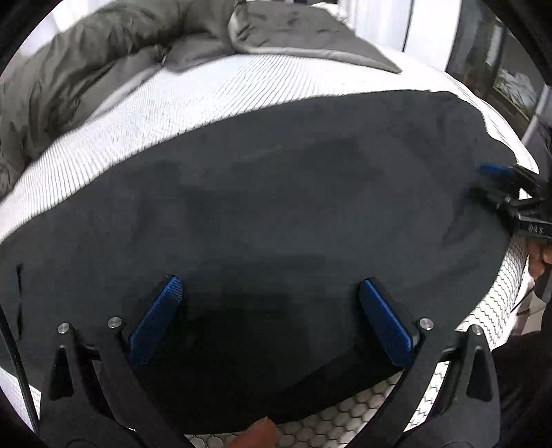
Along the viewing direction, how far away is the spot at (387, 254)? Tell me briefly.
Answer: That's 12.7 centimetres.
distance from camera to the spot at (108, 221)? Tell me briefly.
Answer: The spot at (108, 221) sits about 15.3 centimetres away.
Report the point-to-point distance between the spot at (87, 244) and the spot at (157, 235). Tell me briefly.
Answer: About 8.4 centimetres apart.
How far off is the spot at (87, 244) from whoever took this picture? Tell me briefly.
Answer: Depth: 14.1 centimetres.
